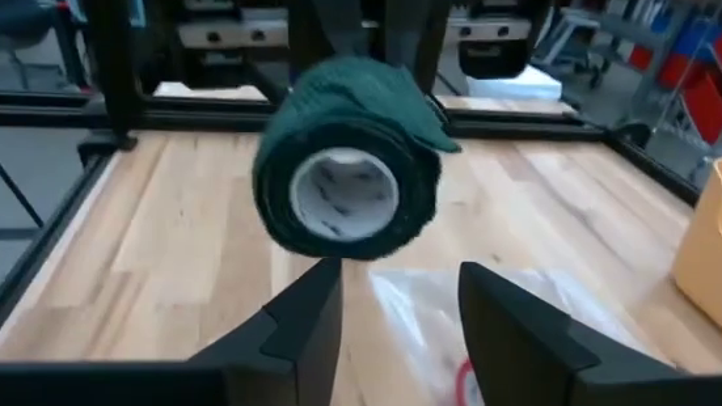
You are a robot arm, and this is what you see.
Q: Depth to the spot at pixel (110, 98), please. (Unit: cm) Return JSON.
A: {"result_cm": 51.1}
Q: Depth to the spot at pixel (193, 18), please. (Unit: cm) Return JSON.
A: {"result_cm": 18.7}
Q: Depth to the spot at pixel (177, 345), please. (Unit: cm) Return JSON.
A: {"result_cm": 29.1}
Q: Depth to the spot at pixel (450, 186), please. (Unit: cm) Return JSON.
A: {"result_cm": 50.9}
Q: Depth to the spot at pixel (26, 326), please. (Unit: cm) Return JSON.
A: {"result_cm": 28.9}
